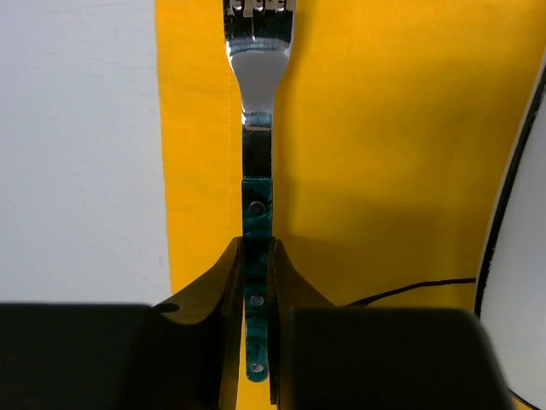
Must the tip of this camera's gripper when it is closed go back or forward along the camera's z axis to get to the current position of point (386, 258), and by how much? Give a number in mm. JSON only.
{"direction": "back", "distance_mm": 19}

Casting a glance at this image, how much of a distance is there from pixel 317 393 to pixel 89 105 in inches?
8.86

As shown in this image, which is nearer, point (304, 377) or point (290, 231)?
point (304, 377)

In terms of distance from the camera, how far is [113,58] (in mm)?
180

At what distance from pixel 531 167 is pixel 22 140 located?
32.3 centimetres

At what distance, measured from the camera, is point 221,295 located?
0.085 m

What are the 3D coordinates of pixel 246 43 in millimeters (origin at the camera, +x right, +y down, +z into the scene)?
(-9, -60, 120)

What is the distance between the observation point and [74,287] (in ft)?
0.941

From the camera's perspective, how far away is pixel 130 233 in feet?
0.715

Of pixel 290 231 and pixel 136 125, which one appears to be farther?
pixel 136 125

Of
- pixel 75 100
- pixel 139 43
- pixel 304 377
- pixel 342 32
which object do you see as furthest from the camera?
pixel 75 100

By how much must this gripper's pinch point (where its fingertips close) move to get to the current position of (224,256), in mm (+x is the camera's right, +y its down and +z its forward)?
(-11, 0, -29)

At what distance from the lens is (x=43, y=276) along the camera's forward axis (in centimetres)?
31.5

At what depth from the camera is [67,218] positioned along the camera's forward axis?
0.847 feet

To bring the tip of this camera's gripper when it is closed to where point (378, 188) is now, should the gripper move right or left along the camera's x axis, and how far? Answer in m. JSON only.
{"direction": "right", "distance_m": 0.046}

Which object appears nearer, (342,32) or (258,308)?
(342,32)

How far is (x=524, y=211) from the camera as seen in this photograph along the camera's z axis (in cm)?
10.2

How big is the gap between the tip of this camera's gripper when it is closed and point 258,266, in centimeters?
1.3

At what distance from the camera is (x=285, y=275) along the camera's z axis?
3.97 inches

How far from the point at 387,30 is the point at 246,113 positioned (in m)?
0.057

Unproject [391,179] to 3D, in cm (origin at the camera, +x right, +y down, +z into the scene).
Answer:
(4.3, -1.1, 12.1)

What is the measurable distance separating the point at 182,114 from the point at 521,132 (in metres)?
0.138

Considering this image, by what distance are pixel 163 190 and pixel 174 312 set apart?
128 millimetres

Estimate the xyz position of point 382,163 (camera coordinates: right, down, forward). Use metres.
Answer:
(0.040, -0.017, 0.121)

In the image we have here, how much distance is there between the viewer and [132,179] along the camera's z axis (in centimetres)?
20.1

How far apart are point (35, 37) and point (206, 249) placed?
18.0 centimetres

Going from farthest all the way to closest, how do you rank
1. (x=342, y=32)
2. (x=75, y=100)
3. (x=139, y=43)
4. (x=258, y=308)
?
(x=75, y=100) > (x=139, y=43) > (x=258, y=308) > (x=342, y=32)
